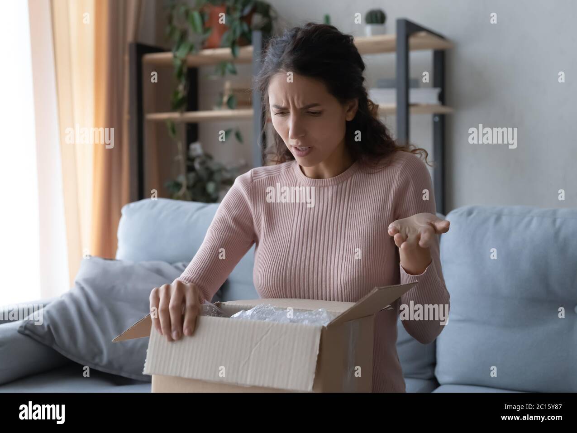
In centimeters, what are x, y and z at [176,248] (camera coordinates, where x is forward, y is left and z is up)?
(194, 35, -10)

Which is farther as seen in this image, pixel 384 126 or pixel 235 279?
pixel 235 279

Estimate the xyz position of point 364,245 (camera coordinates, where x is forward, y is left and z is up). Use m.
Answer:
(1.13, -0.14, -0.05)

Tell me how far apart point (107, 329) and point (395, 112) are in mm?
1578

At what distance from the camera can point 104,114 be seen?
109 inches

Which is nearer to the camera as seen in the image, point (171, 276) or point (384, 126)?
point (384, 126)

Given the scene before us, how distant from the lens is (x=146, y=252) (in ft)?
6.49

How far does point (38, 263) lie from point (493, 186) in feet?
6.23

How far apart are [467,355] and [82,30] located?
6.90 feet

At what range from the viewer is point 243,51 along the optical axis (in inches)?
108

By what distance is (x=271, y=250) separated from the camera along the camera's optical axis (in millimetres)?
1197

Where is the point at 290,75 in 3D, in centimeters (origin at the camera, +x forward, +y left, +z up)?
(114, 0, 26)

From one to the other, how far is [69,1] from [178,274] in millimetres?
1478

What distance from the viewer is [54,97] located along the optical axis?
98.2 inches

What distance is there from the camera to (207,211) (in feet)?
6.45

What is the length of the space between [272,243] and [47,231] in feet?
5.15

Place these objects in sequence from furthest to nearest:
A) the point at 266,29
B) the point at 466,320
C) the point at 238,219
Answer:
1. the point at 266,29
2. the point at 466,320
3. the point at 238,219

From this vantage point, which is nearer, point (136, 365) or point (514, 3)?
point (136, 365)

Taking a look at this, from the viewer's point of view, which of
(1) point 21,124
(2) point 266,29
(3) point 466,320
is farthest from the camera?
(2) point 266,29

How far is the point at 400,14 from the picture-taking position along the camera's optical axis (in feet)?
9.03

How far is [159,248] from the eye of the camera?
1.96m

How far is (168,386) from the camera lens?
72cm

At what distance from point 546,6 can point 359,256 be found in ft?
6.22
